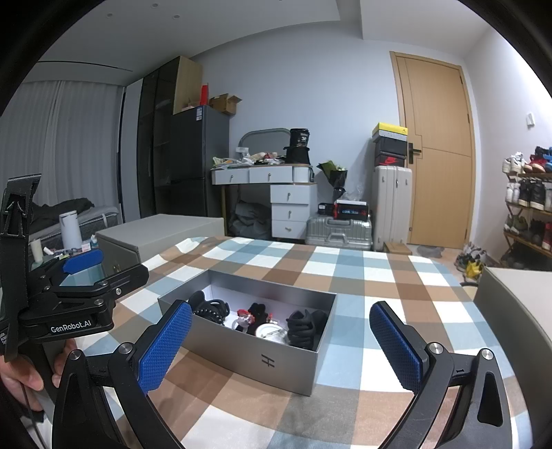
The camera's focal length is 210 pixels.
### Find which of the round silver disc at (271, 331) and the checked tablecloth at (362, 276) lies farther from the camera.
the checked tablecloth

### Looking at this photo, is the spot at pixel (430, 97) farther from the camera than the grey open box at (276, 355)?
yes

### what depth is the spot at pixel (201, 91) at
(Unit: centimetres)
196 cm

### Is the distance from the camera to the spot at pixel (405, 132) smaller than the distance from the camera to the spot at pixel (262, 90)?
yes

